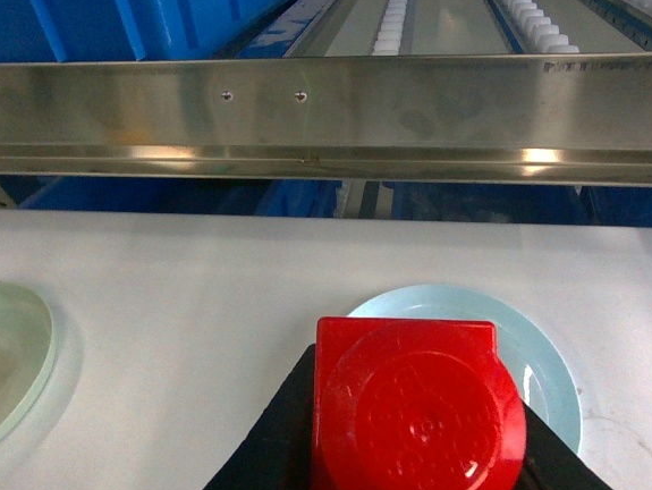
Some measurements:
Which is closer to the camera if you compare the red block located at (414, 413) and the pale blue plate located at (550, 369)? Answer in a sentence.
Between the red block located at (414, 413) and the pale blue plate located at (550, 369), the one more in the foreground is the red block.

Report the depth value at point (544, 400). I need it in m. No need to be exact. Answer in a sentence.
The picture puts point (544, 400) at a depth of 0.31 m.

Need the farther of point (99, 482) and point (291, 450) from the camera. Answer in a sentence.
Checking point (99, 482) against point (291, 450), the farther from the camera turns out to be point (99, 482).

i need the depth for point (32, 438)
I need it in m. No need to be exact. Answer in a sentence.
Point (32, 438) lies at roughly 0.34 m from the camera.

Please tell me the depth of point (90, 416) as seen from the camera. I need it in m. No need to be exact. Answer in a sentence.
The estimated depth of point (90, 416) from the camera is 0.34 m.

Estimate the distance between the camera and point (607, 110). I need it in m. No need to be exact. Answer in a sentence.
From where the picture was taken, point (607, 110) is about 0.30 m away.

